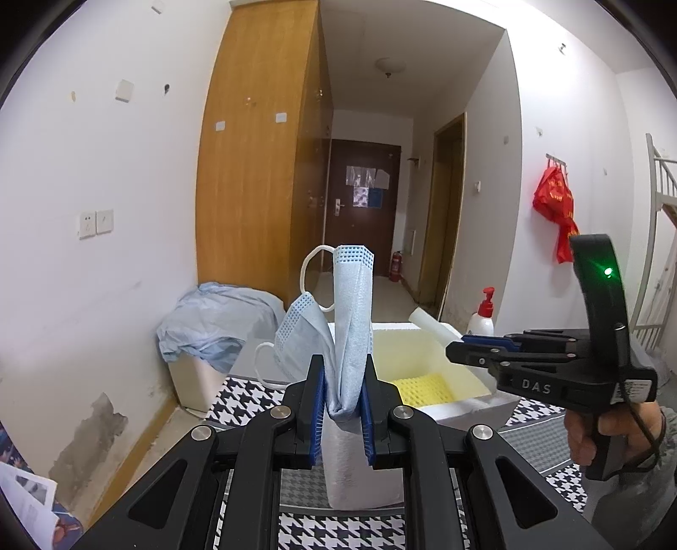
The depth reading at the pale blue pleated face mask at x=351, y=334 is 11 cm.
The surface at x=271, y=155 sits 121 cm from the camera.
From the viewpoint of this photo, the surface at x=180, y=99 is 84 cm away.
